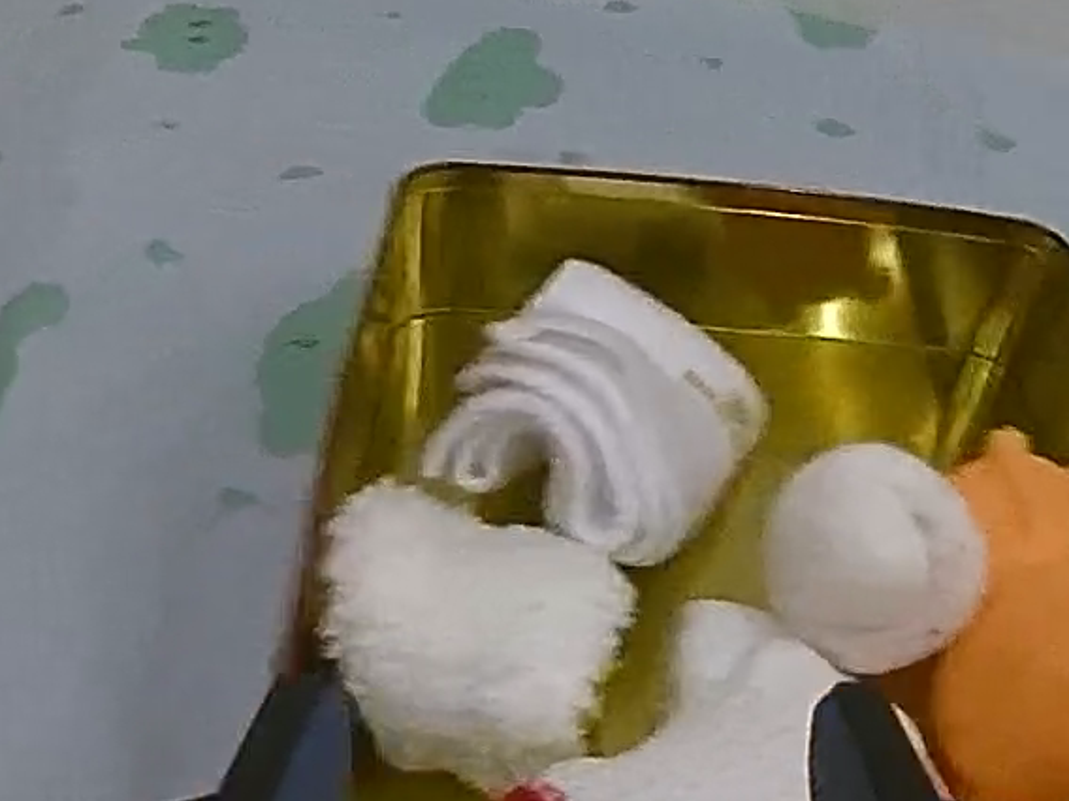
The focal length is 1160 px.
Input: Which is horizontally closer to the image's left edge, the smooth white ball or the fluffy white puff? Format: JSON
Output: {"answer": "the fluffy white puff"}
Input: Suppose the orange toy and a cup placed at the exact middle of the image trade positions. Which way does the orange toy travel, left or right? Format: JSON
Output: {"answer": "left"}
Input: If the orange toy should be pushed away from the fluffy white puff, do the fingers go on its left or right side in the camera image? Format: JSON
Output: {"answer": "left"}
Input: If the picture were rotated 90 degrees to the left, would the smooth white ball sit above or below the folded white sock located at (616,422)? Format: JSON
Output: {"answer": "above"}
